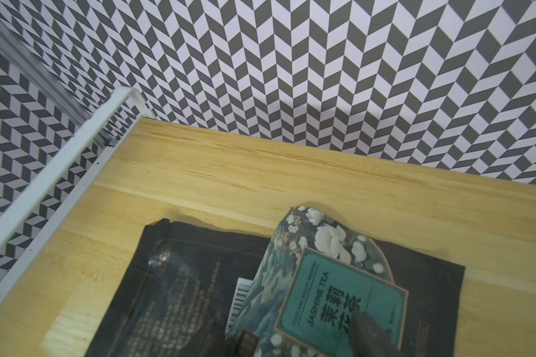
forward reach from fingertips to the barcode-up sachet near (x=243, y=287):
1.6 cm
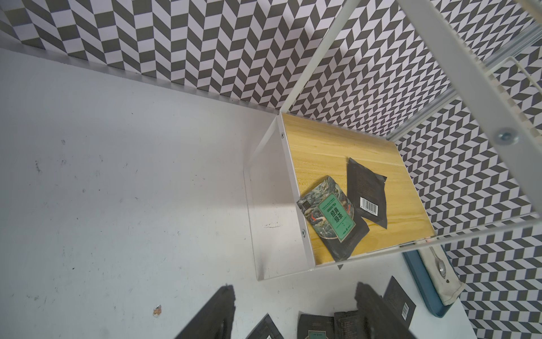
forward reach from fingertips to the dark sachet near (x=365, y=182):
19.4 cm
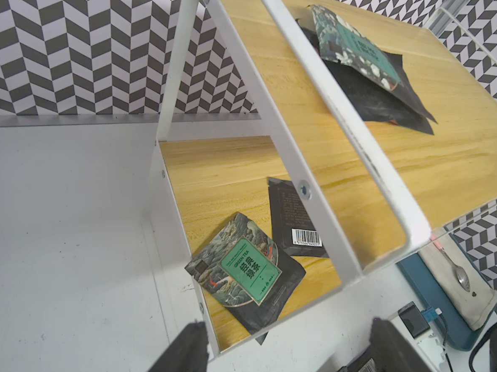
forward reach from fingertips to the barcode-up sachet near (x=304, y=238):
16.8 cm
